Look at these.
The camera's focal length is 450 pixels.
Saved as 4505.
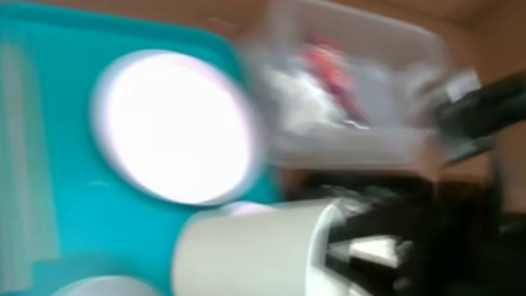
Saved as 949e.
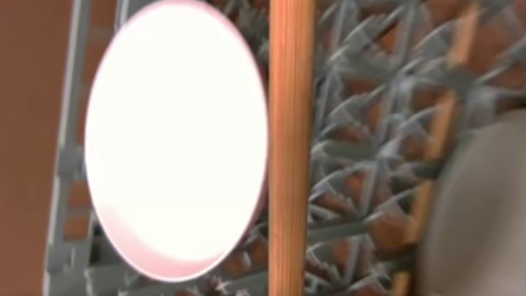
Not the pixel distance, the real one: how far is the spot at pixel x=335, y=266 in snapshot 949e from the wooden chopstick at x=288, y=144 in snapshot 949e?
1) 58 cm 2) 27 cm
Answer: 2)
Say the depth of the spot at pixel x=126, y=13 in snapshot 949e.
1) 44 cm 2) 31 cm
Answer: 1)
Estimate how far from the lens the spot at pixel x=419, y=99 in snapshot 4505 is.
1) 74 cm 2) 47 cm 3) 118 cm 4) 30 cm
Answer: 1)
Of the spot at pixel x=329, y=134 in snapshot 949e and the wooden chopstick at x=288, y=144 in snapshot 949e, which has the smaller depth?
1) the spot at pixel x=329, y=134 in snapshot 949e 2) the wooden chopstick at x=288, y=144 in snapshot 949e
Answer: 2)
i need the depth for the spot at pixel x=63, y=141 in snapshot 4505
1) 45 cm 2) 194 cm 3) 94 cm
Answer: 1)
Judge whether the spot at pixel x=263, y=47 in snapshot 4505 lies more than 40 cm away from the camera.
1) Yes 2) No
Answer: 1)
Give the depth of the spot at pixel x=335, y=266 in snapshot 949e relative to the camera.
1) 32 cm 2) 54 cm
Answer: 1)
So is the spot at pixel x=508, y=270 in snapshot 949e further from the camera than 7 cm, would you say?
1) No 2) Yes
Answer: 2)
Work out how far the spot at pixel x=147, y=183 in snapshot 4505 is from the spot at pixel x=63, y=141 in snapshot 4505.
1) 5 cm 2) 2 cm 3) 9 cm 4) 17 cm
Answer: 3)
